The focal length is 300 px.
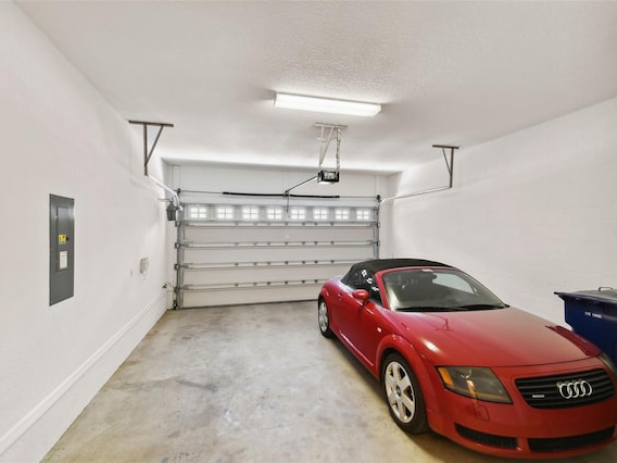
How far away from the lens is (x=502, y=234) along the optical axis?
4280mm

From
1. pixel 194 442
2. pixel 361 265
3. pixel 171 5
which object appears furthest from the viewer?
pixel 361 265

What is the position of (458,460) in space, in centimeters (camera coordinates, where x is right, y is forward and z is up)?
(103, 206, -157)

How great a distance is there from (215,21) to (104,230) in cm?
228

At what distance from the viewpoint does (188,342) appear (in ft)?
13.7

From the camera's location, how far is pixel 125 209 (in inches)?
140

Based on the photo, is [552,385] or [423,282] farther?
[423,282]

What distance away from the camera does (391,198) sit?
6.89 m

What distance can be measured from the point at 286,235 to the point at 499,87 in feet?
15.6

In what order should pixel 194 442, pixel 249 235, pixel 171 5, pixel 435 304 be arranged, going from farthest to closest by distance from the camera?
pixel 249 235 > pixel 435 304 > pixel 194 442 > pixel 171 5

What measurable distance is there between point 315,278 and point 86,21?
229 inches

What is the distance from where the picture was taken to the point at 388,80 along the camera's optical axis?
2.65m

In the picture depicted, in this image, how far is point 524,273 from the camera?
13.0 feet

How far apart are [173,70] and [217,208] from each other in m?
4.01

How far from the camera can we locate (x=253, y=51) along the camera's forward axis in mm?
2222

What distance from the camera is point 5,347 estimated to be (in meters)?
1.74

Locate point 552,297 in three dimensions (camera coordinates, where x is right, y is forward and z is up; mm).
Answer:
(2914, 3609, -787)

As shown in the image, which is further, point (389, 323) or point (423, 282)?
point (423, 282)

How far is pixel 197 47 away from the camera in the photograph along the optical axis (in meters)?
2.17

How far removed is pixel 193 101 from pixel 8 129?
5.34 ft

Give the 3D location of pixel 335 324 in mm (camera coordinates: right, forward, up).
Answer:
(346, 3924, -1216)

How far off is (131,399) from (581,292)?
4.26 m

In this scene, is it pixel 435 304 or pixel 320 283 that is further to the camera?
pixel 320 283
